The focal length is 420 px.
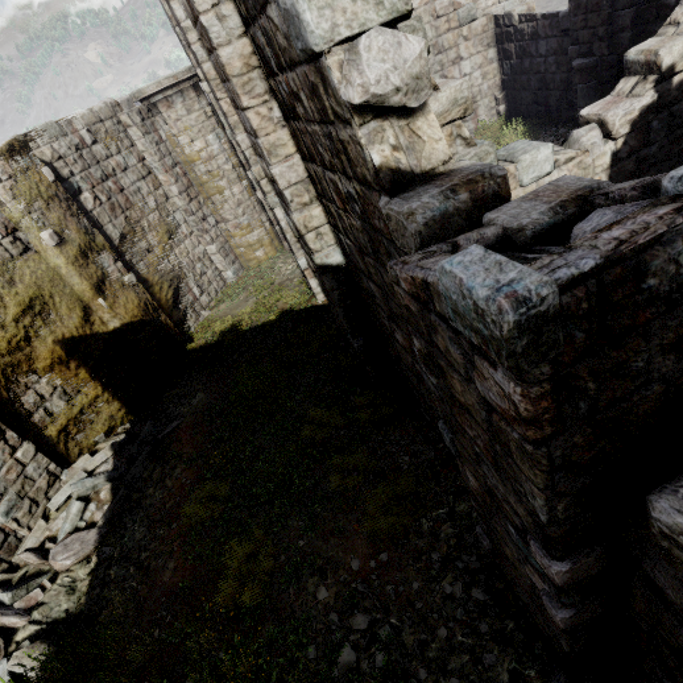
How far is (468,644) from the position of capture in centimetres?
434

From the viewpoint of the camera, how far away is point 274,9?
11.4 feet

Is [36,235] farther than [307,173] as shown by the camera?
Yes

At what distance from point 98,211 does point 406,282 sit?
38.2ft

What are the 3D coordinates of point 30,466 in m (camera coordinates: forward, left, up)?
(8.69, 6.22, -2.51)

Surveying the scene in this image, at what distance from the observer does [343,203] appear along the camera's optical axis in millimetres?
4635

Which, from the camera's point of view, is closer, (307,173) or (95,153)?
(307,173)

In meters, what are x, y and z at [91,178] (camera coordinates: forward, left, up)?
(11.33, 6.46, 4.22)

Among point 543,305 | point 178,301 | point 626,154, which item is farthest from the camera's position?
point 178,301

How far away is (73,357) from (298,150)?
770 centimetres

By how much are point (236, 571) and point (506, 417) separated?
576 cm

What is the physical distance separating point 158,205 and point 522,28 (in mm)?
12712

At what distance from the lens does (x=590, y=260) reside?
1343mm

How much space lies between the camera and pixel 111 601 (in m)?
6.80

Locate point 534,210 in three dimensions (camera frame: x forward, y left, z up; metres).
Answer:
(2.40, -1.12, 0.75)

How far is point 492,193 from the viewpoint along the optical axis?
287cm

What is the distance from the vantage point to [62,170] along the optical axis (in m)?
10.6

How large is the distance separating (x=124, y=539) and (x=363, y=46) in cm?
867

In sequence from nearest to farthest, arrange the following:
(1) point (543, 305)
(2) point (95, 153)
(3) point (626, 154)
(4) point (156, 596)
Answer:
(1) point (543, 305), (4) point (156, 596), (3) point (626, 154), (2) point (95, 153)

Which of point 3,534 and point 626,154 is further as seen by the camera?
point 3,534

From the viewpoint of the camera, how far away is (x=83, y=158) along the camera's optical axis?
11.2 meters

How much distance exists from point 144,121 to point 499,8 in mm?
12310

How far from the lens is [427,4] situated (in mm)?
13606
